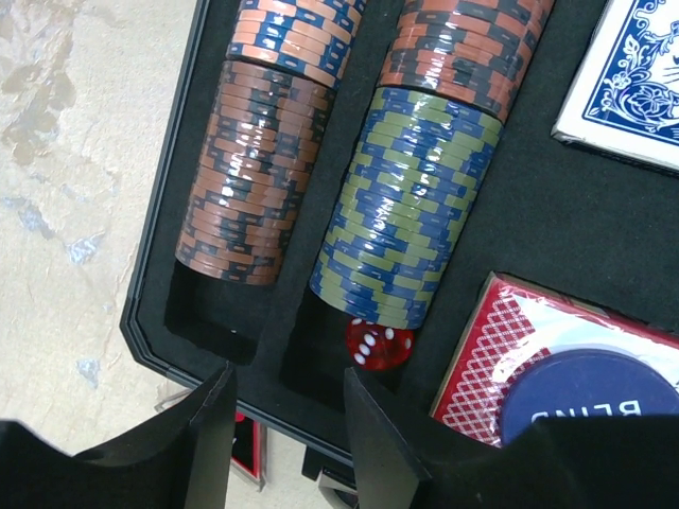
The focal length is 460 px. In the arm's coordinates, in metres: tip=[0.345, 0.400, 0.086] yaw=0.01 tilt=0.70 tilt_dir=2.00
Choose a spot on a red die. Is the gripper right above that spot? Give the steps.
Red die: at (378, 345)
Going straight down, the gripper lands at: (318, 344)
Error right in the picture ≈ 0.024 m
Error up in the picture ≈ 0.004 m
Picture right, in the arm's axes = (cos(yaw), sin(yaw)) = (cos(0.01), sin(0.01)) = (1.000, 0.010)
Picture up, in the arm's axes = (-sin(yaw), cos(yaw)) = (-0.010, 1.000)
Move = error right × picture right + error up × picture up = 0.024 × (1.000, 0.010) + 0.004 × (-0.010, 1.000) = (0.024, 0.004) m
New position = tip + move = (0.345, 0.400) + (0.024, 0.004) = (0.369, 0.404) m
Length of the move = √(0.024² + 0.004²) = 0.024 m
Lined up (within 0.02 m)? 0.024 ≥ 0.02, so no
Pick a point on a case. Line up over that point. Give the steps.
Case: at (612, 232)
Going straight down, the gripper lands at: (318, 344)
Error right in the picture ≈ 0.091 m
Error up in the picture ≈ 0.045 m
Picture right, in the arm's axes = (cos(yaw), sin(yaw)) = (cos(0.01), sin(0.01)) = (1.000, 0.010)
Picture up, in the arm's axes = (-sin(yaw), cos(yaw)) = (-0.010, 1.000)
Move = error right × picture right + error up × picture up = 0.091 × (1.000, 0.010) + 0.045 × (-0.010, 1.000) = (0.091, 0.046) m
New position = tip + move = (0.345, 0.400) + (0.091, 0.046) = (0.436, 0.446) m
Length of the move = √(0.091² + 0.046²) = 0.102 m
Lined up already (within 0.02 m)? 0.102 ≥ 0.02, so no
